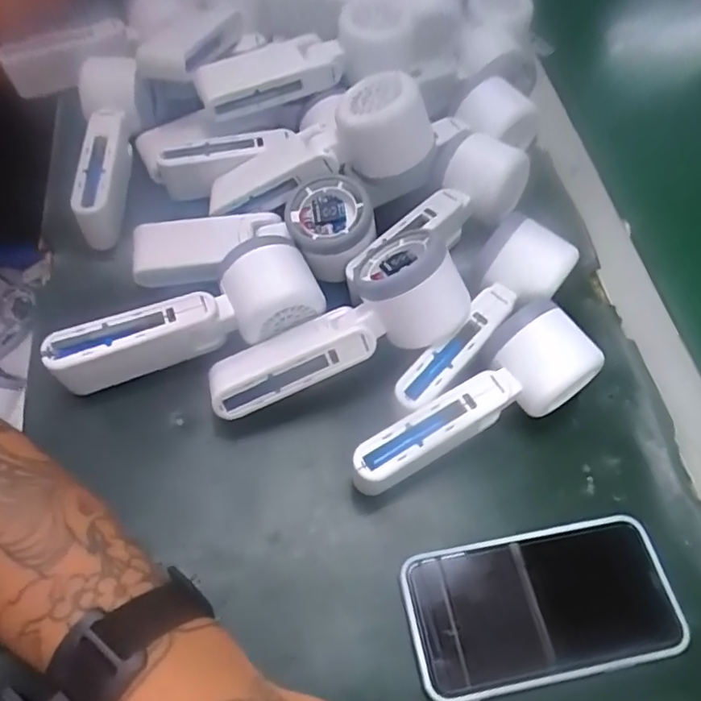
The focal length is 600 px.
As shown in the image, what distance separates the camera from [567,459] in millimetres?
376

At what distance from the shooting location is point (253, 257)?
14.77 inches

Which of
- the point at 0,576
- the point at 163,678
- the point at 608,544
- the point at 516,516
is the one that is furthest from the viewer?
the point at 608,544

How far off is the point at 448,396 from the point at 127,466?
0.654ft

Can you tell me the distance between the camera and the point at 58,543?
0.27 meters

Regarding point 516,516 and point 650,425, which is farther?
point 650,425

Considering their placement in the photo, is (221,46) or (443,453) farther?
(221,46)

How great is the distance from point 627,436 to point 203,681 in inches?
11.45

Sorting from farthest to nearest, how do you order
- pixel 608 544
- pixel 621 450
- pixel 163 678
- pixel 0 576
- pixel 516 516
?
pixel 608 544 > pixel 621 450 > pixel 516 516 > pixel 0 576 > pixel 163 678

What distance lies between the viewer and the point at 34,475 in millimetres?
293

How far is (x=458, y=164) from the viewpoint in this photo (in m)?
0.43

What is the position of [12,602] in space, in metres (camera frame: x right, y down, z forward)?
(-0.146, 0.109, 0.258)

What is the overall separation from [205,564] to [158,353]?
12.8 cm

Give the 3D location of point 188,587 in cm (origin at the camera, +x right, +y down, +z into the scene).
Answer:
(-7.5, 11.0, 27.7)

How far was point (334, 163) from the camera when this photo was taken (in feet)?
1.30

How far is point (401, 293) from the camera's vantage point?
0.34 m

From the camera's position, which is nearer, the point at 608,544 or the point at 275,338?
the point at 275,338

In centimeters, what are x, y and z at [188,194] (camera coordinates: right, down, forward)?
(-12.5, -12.0, 46.1)

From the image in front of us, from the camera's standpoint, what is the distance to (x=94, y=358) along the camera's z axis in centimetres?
34.9

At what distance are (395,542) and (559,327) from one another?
161mm

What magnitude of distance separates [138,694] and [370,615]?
13.6 centimetres

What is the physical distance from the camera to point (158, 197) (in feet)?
1.56

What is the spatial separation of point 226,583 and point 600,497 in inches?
9.03
